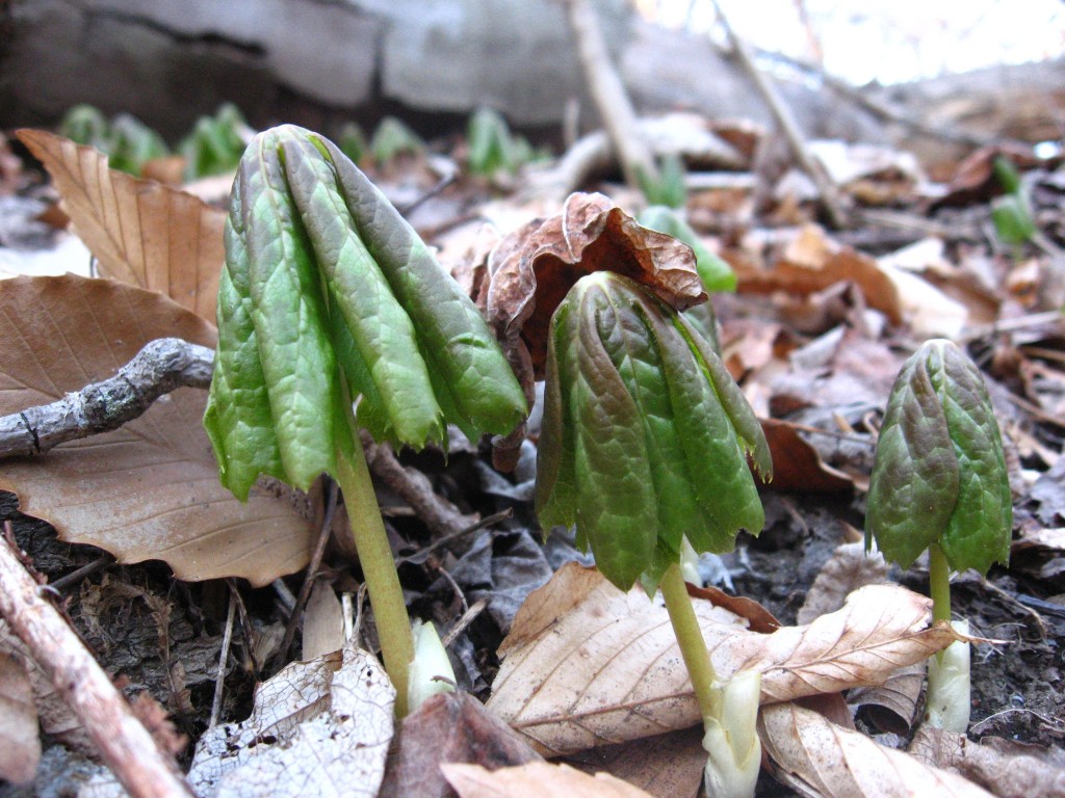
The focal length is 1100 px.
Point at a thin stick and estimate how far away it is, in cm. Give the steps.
Position in the image: (223, 663)
Endpoints: (212, 727), (231, 588)
Span in the image = sqrt((231 - 212)^2 + (727 - 588)^2) = 140 px
Actual span: about 2.7 cm
Depth = focal length * actual span / span in the image = 1100 * 2.7 / 140 = 21.2 cm
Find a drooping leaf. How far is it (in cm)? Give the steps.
Position in the image: (645, 674)
Endpoints: (497, 674), (951, 633)
Span in the image = sqrt((951 - 497)^2 + (674 - 633)^2) = 456 px
Actual span: about 9.0 cm
Depth = focal length * actual span / span in the image = 1100 * 9.0 / 456 = 21.7 cm
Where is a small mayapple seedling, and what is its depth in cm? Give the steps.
Position in the image: (942, 496)
Endpoints: (936, 340), (949, 728)
Span in the image = sqrt((949 - 936)^2 + (728 - 340)^2) = 388 px
Actual span: about 7.5 cm
Depth = focal length * actual span / span in the image = 1100 * 7.5 / 388 = 21.3 cm
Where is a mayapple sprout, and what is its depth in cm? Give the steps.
Position in the image: (340, 347)
Endpoints: (289, 126), (404, 713)
Span in the image = sqrt((404 - 289)^2 + (713 - 126)^2) = 598 px
Actual span: about 10.2 cm
Depth = focal length * actual span / span in the image = 1100 * 10.2 / 598 = 18.8 cm
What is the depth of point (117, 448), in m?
0.231
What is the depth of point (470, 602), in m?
0.244
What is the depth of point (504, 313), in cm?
20.0
